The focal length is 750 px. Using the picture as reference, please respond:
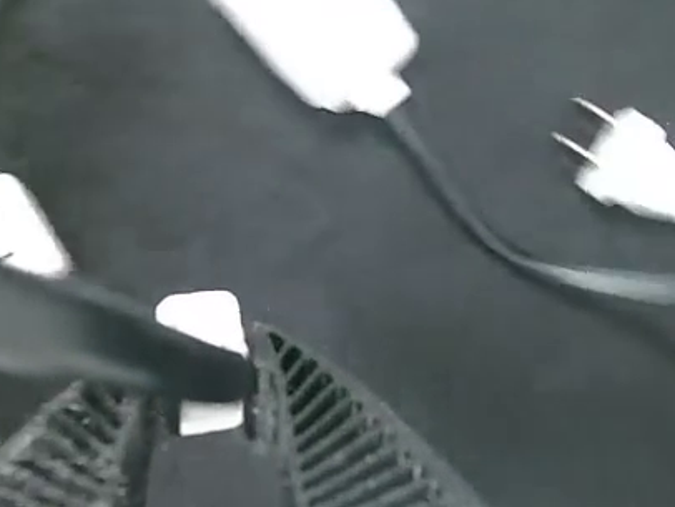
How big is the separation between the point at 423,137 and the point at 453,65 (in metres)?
0.023

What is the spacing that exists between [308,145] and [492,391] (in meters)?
0.085

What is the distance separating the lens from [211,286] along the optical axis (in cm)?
20.6

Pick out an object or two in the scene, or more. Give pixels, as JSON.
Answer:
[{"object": "white plug", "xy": [203, 319]}]

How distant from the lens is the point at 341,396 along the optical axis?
0.111 metres

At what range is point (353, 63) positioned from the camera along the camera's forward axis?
0.204 metres

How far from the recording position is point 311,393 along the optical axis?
0.372 ft

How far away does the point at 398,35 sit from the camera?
207mm

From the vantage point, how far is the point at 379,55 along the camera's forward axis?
0.206 metres

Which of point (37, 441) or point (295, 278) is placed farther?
point (295, 278)

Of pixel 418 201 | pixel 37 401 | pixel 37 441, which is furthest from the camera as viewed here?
pixel 418 201

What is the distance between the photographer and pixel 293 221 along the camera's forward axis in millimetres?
211

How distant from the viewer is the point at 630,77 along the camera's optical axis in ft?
0.758

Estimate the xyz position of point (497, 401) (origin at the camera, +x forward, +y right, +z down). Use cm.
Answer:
(21.3, 4.3, 4.0)

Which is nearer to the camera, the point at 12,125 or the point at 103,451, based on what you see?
the point at 103,451

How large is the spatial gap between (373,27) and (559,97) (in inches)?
2.38

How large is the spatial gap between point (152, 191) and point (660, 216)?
5.66 inches

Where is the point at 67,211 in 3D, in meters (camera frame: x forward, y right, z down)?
(0.202, -0.074, -0.011)
